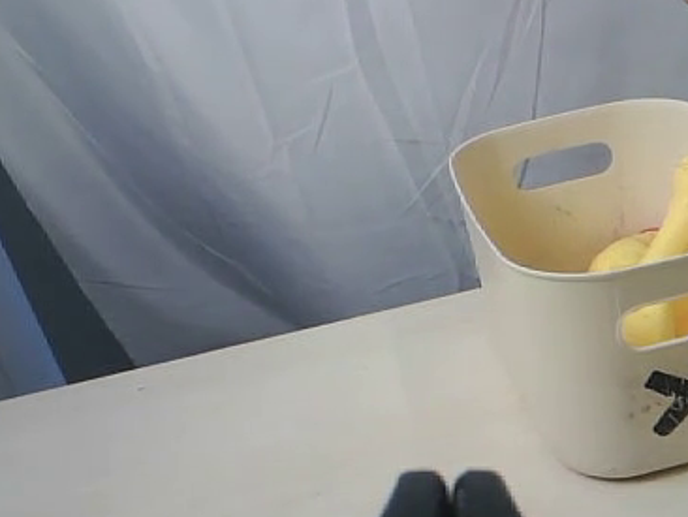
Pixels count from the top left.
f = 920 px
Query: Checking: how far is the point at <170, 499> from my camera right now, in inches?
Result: 24.3 in
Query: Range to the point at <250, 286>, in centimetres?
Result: 102.7 cm
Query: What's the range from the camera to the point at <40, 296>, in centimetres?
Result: 107.5 cm
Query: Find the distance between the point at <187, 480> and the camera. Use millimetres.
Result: 629 mm
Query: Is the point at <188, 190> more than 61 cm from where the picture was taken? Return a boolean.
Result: True
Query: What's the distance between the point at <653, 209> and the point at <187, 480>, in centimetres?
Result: 38.5 cm
